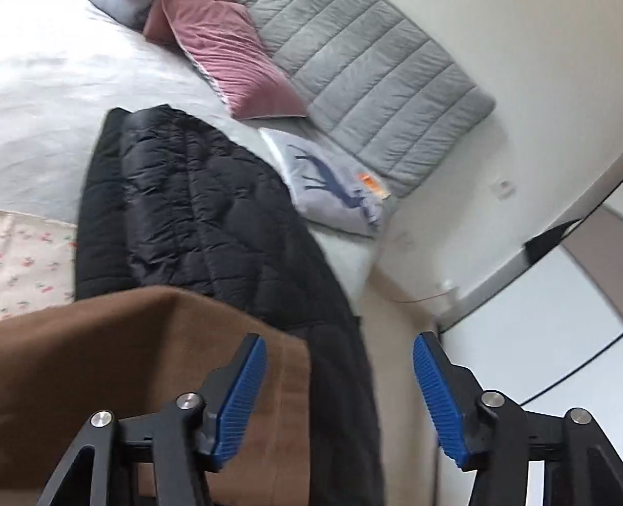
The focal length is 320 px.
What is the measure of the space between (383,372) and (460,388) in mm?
1313

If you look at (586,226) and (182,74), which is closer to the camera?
(182,74)

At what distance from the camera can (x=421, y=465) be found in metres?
1.02

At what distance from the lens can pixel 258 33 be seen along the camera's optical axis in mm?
1152

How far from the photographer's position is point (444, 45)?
3.382 ft

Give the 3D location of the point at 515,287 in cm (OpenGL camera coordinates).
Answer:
(97.6, -16.2, -128.3)

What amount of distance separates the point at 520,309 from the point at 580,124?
93.1cm

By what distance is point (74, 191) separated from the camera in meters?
0.35

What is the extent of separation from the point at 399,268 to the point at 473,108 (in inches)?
33.13

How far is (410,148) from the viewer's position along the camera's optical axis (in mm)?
1201

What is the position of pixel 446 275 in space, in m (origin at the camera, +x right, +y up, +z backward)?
(0.667, -0.113, -1.463)

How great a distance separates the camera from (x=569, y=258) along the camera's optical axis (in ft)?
3.49

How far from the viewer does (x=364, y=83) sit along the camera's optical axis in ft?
3.81

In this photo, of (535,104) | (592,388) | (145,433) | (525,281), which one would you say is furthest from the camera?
(525,281)

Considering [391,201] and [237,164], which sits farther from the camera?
[391,201]

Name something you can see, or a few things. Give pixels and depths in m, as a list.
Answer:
- blue deer [325, 180]: 0.851 m
- black quilted coat [197, 204]: 0.314 m

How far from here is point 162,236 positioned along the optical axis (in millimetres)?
276

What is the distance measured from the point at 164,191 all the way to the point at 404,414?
1.26m
